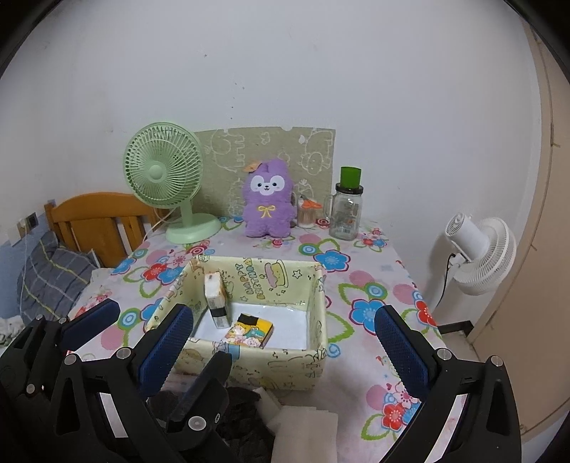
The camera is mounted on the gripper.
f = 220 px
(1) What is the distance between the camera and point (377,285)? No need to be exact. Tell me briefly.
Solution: Point (377,285) has a depth from the camera of 41 cm.
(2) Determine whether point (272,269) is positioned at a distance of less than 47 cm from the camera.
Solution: yes
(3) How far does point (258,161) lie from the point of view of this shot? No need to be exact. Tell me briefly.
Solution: The distance from the camera to point (258,161) is 62 cm.
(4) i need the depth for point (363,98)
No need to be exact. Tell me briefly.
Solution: The z-distance from the camera to point (363,98) is 50 cm.
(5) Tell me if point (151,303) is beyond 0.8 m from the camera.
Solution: no
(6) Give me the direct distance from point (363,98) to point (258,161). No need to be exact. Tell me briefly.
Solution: Measured in 3D, the distance from point (363,98) to point (258,161) is 37 cm.
